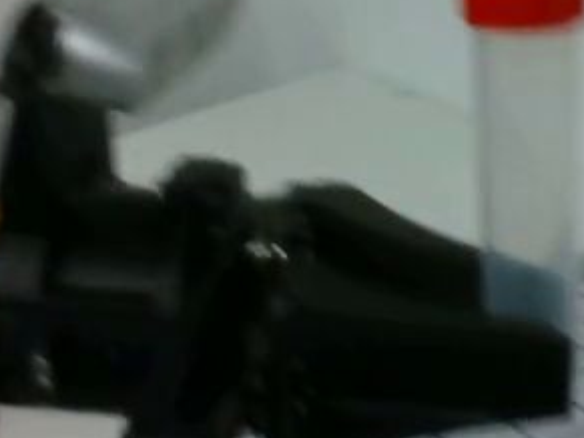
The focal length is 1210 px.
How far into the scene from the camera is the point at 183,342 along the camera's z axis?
0.288 m

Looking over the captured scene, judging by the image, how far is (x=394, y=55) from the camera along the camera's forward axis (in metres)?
1.179

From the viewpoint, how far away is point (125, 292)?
0.294 meters

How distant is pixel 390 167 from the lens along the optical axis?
1065mm

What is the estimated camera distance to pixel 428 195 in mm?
992

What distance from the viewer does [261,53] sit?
4.842ft
